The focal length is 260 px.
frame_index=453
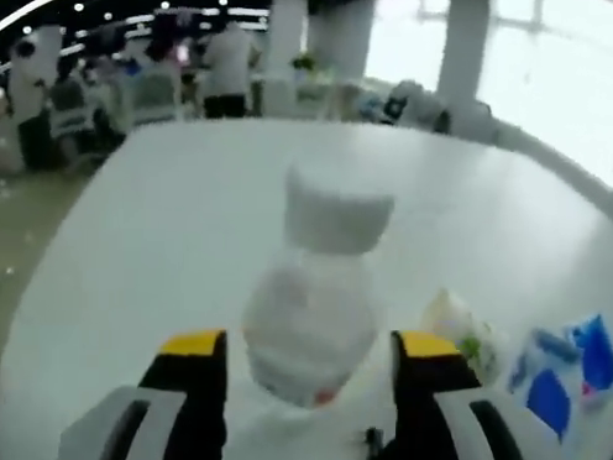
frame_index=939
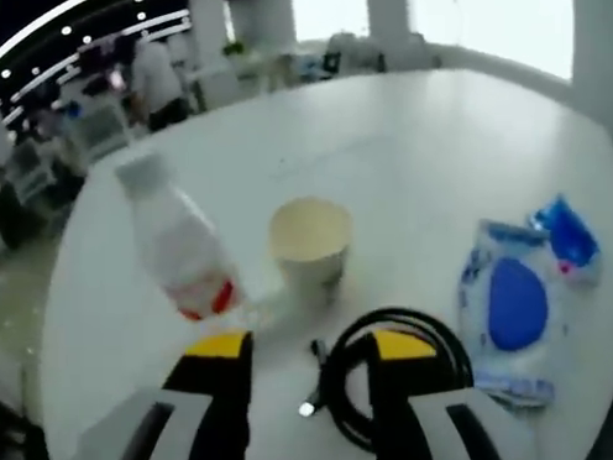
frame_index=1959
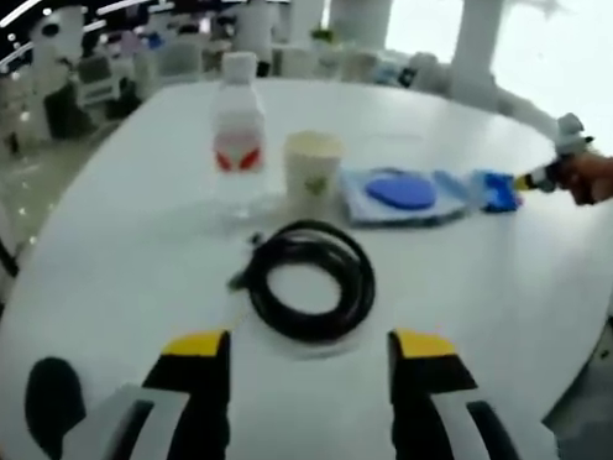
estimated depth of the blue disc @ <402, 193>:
34 cm
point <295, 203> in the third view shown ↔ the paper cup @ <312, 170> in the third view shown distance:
5 cm
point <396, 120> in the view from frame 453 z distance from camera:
212 cm
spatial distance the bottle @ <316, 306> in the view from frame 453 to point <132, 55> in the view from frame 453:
346 cm
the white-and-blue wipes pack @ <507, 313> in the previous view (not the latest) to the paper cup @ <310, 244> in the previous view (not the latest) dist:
20 cm
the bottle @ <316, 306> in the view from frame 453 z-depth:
8 cm
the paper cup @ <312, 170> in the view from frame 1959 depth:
26 cm
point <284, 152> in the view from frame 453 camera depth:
57 cm
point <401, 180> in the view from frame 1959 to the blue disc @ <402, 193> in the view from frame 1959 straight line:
4 cm
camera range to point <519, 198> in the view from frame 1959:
37 cm
